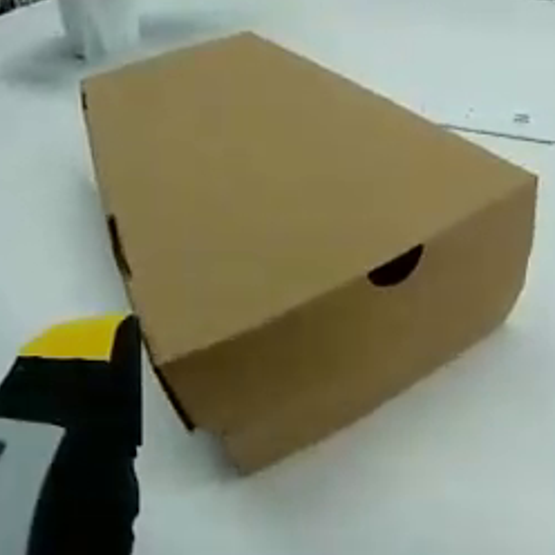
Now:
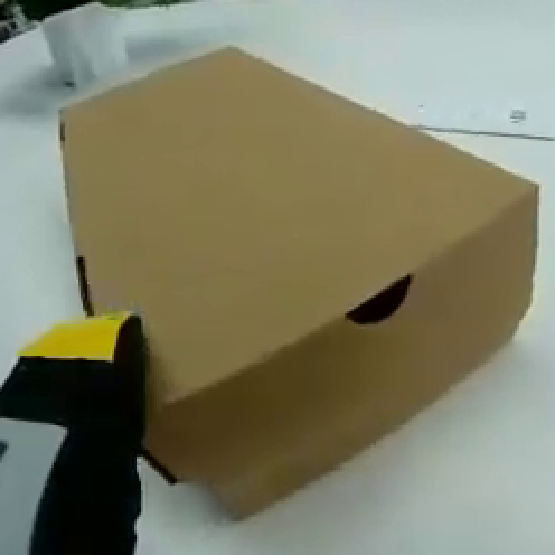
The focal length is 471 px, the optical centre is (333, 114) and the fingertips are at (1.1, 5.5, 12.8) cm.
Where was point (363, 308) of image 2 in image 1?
[378, 271]
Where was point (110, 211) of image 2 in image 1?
[133, 179]
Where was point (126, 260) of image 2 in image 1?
[146, 227]
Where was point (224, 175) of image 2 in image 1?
[245, 150]
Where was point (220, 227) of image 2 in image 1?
[240, 197]
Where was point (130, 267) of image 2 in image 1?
[151, 233]
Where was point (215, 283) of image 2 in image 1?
[235, 247]
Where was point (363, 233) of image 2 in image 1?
[374, 210]
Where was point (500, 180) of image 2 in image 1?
[500, 169]
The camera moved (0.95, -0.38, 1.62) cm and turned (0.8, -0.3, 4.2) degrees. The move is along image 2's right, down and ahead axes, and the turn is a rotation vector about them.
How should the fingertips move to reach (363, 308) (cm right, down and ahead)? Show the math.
In image 1: (378, 271)
Lens distortion: too large to triangulate
Depth by eye ≈ 12.6 cm
Right of the camera ≈ 0.9 cm
Down from the camera ≈ 5.5 cm
From the fingertips = (right, down, depth) - fingertips = (0.9, 5.5, 12.6) - (1.1, 5.5, 12.8) = (-0.2, 0.0, -0.2) cm
Between the fingers? yes
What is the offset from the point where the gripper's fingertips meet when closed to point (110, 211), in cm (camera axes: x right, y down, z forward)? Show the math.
In image 1: (133, 179)
Lens distortion: too large to triangulate
Depth by eye ≈ 18.4 cm
Right of the camera ≈ -9.6 cm
Down from the camera ≈ 4.2 cm
From the fingertips = (right, down, depth) - fingertips = (-9.6, 4.2, 18.4) - (1.1, 5.5, 12.8) = (-10.7, -1.3, 5.6) cm
Between the fingers? no
